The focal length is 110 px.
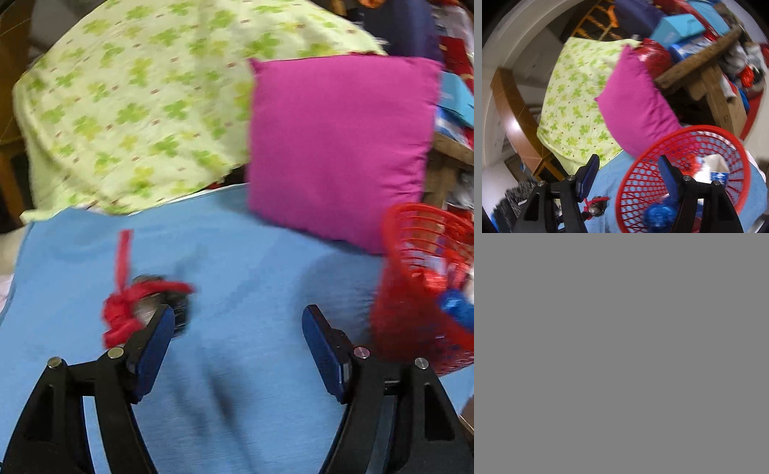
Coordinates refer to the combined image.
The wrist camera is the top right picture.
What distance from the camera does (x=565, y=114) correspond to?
1.088 m

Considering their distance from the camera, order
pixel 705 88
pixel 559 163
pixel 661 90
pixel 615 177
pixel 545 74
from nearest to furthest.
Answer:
pixel 661 90, pixel 705 88, pixel 615 177, pixel 559 163, pixel 545 74

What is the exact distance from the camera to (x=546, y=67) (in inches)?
88.15

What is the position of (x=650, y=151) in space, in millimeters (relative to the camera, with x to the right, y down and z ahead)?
(58, 65, 263)

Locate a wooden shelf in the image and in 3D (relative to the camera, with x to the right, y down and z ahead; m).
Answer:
(703, 59), at (0.283, -0.249, 0.280)

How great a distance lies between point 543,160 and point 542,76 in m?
2.882

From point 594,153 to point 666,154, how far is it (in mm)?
849

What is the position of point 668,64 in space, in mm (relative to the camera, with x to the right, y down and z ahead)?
(159, -234, 352)

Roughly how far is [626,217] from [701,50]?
571mm

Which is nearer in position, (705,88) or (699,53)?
(699,53)

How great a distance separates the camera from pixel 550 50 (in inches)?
74.81

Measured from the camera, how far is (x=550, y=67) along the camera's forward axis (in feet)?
7.838

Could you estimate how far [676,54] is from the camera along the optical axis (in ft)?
1.150

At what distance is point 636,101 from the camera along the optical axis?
0.943 ft

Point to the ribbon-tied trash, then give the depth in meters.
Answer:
(596, 208), 0.346 meters

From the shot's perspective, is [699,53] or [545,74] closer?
[699,53]

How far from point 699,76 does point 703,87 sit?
0.048 meters

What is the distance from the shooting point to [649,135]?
306mm

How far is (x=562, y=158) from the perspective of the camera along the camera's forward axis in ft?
3.693
